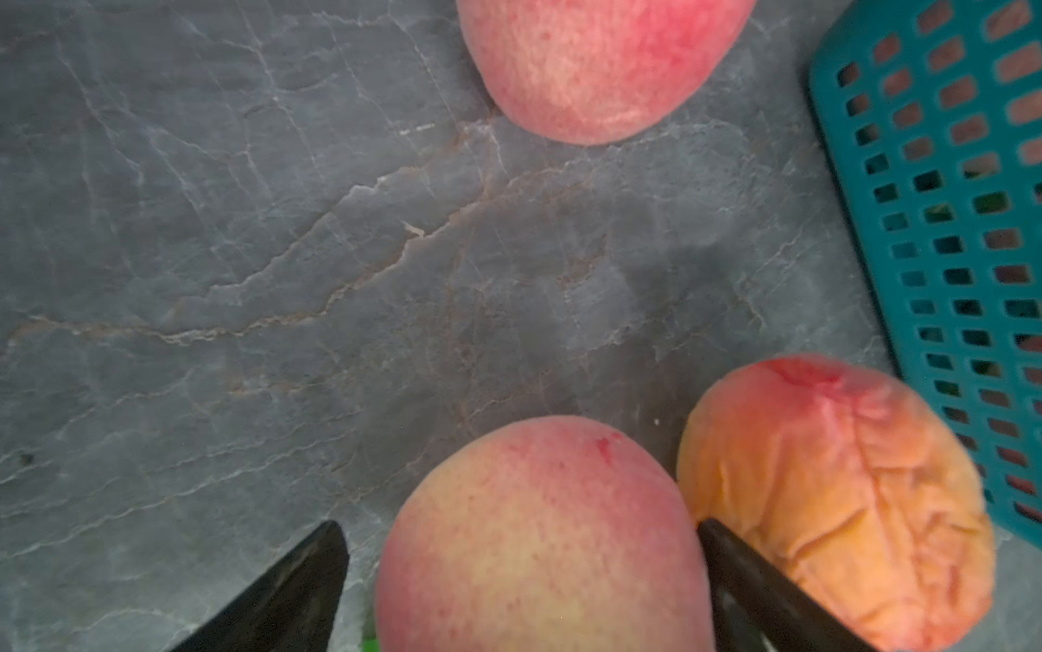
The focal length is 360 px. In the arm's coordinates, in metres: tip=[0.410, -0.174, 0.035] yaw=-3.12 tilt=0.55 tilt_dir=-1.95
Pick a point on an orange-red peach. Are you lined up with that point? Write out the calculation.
Orange-red peach: pixel (544, 551)
Going straight down, the gripper lands at: (517, 536)
Error right in the image ≈ -0.003 m
Error up in the image ≈ 0.013 m, after correcting for the viewing angle (in raw pixels, the point is below the landing spot)
Image right, in the arm's axes = (cos(yaw), sin(yaw)) = (cos(-3.12), sin(-3.12)) = (-1.000, -0.022)
Image up, in the arm's axes = (-sin(yaw), cos(yaw)) = (0.022, -1.000)
Move = error right × image right + error up × image up = -0.003 × (-1.000, -0.022) + 0.013 × (0.022, -1.000) = (0.003, -0.013) m
Target = tip + move = (0.410, -0.174) + (0.003, -0.013) = (0.413, -0.187) m
Length of the move = √(0.003² + (-0.013)²) = 0.013 m
Lined up (within 0.02 m)? 0.013 < 0.02, so yes
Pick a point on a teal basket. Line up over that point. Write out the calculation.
Teal basket: pixel (924, 71)
Going straight down, the gripper lands at: (517, 536)
Error right in the image ≈ 0.122 m
Error up in the image ≈ 0.123 m
Image right, in the arm's axes = (cos(yaw), sin(yaw)) = (cos(-3.12), sin(-3.12)) = (-1.000, -0.022)
Image up, in the arm's axes = (-sin(yaw), cos(yaw)) = (0.022, -1.000)
Move = error right × image right + error up × image up = 0.122 × (-1.000, -0.022) + 0.123 × (0.022, -1.000) = (-0.119, -0.126) m
Target = tip + move = (0.410, -0.174) + (-0.119, -0.126) = (0.291, -0.300) m
Length of the move = √((-0.119)² + (-0.126)²) = 0.173 m
Lined up before moving (within 0.02 m)? 0.173 ≥ 0.02, so no
